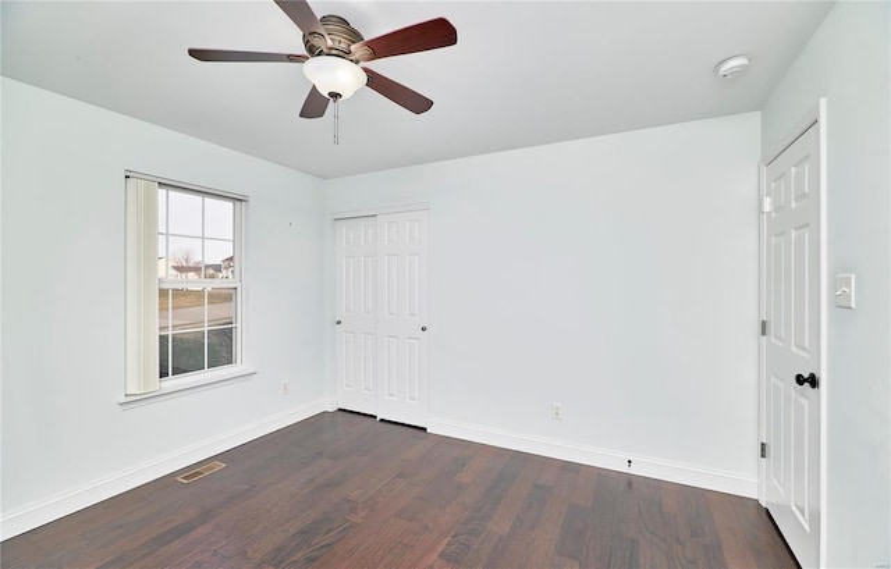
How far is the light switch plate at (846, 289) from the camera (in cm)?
145.9
